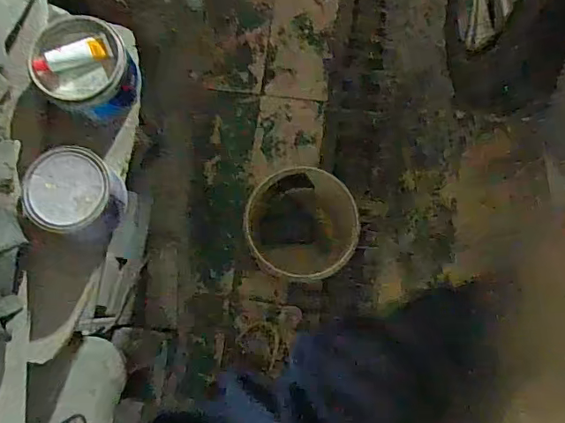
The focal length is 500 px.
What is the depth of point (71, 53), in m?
0.83
